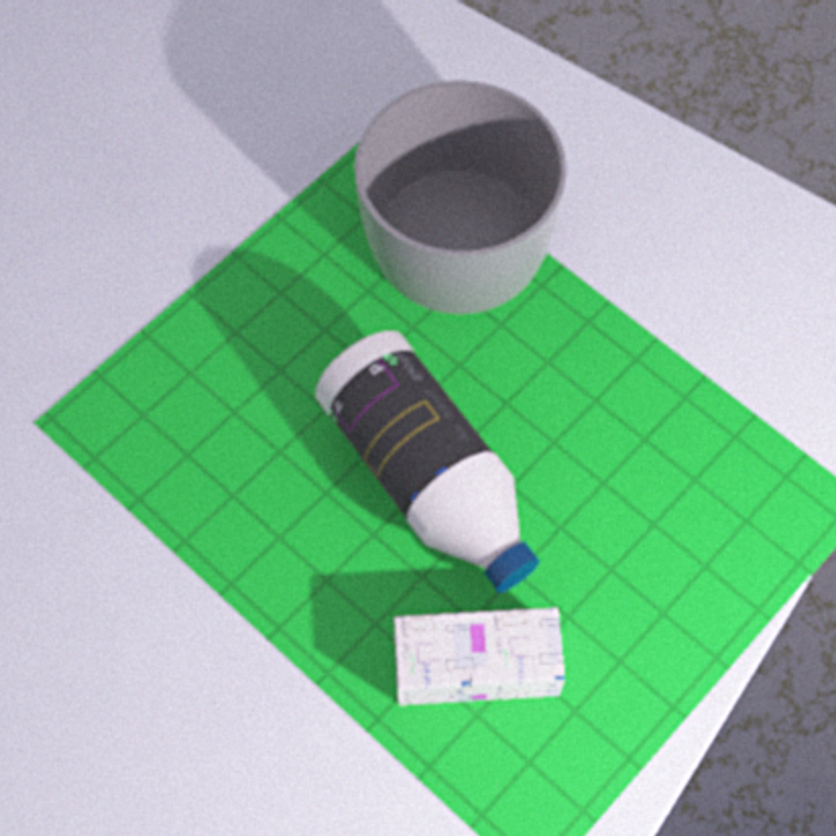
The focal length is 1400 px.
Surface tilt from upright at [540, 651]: 90°
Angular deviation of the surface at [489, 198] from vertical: 90°
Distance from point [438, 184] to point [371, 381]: 19.3 centimetres
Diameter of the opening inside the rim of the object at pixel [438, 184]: 12.1 centimetres
